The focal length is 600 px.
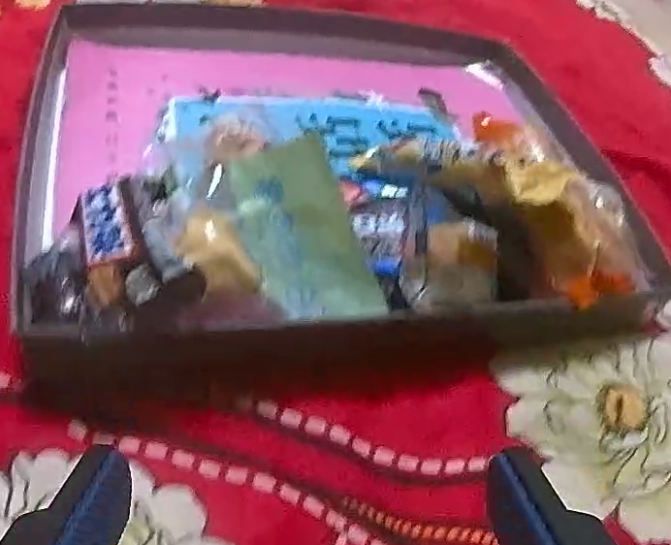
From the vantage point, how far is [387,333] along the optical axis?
21.6 centimetres

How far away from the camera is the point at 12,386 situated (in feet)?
0.588

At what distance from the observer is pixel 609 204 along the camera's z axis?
0.950 ft

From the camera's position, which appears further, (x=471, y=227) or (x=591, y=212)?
(x=591, y=212)

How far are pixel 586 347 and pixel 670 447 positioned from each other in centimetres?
6.4

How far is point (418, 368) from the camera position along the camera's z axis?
0.236 metres

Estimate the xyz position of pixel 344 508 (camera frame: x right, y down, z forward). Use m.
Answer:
(0.003, 0.079, 0.191)

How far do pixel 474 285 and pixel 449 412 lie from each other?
1.99 inches

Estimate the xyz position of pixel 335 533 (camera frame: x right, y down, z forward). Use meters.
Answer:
(0.000, 0.086, 0.184)

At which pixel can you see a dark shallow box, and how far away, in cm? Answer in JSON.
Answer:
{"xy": [55, 41], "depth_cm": 28.3}

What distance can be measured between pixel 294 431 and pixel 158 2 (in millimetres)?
258

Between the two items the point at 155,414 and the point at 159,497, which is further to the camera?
the point at 155,414

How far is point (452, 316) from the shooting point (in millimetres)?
219

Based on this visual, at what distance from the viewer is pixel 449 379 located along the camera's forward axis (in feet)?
0.775

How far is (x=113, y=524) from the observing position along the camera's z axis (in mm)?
100

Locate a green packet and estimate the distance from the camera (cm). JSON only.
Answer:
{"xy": [307, 224], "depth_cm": 22.6}

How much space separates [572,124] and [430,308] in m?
0.208

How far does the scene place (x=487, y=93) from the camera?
38.7cm

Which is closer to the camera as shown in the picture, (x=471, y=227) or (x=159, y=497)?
(x=159, y=497)
